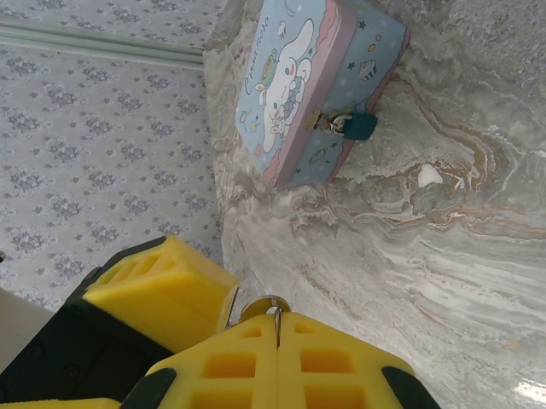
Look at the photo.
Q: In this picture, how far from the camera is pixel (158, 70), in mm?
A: 781 millimeters.
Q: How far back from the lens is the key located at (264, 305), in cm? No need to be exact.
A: The key located at (264, 305) sits about 9 centimeters away.
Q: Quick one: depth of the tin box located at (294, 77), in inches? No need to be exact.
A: The tin box located at (294, 77) sits about 11 inches away.
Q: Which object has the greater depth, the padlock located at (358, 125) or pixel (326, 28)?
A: The padlock located at (358, 125) lies farther out.
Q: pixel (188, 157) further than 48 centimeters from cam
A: yes
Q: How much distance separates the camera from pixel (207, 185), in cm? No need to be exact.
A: Pixel (207, 185) sits about 79 centimeters away.
